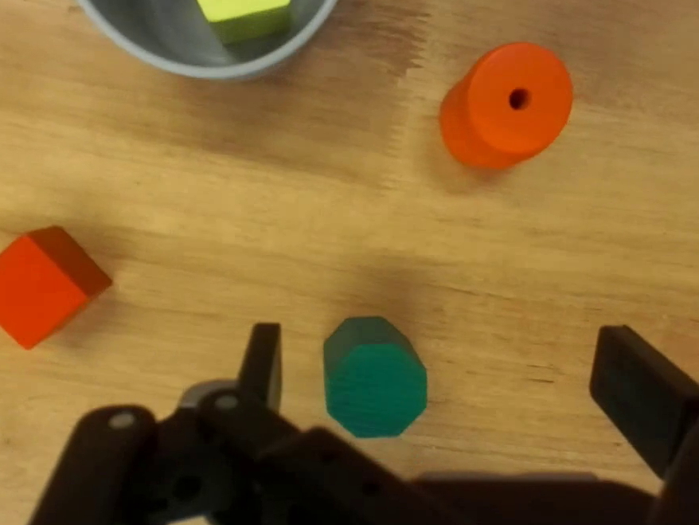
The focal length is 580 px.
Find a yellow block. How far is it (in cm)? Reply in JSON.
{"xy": [244, 9], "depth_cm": 18.9}
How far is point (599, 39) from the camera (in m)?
0.23
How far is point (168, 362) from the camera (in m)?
0.25
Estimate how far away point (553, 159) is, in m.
0.24
